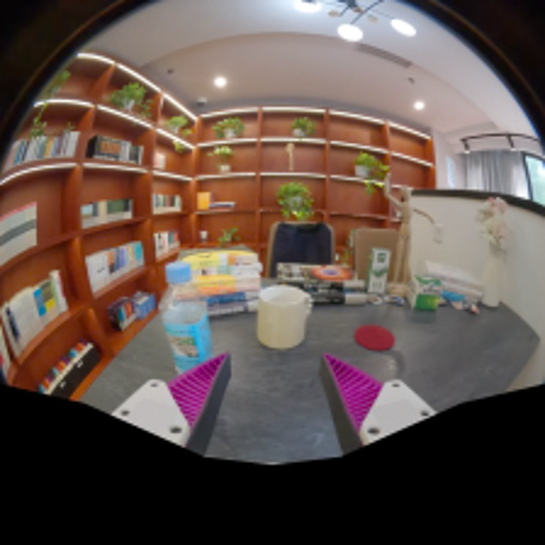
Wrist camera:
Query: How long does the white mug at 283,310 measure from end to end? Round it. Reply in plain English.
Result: The object referred to as the white mug at 283,310 is roughly 11 cm long.
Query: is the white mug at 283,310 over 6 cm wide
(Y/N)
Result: Y.
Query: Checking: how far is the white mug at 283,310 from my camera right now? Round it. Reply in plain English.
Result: The white mug at 283,310 sits 33 cm from the camera.
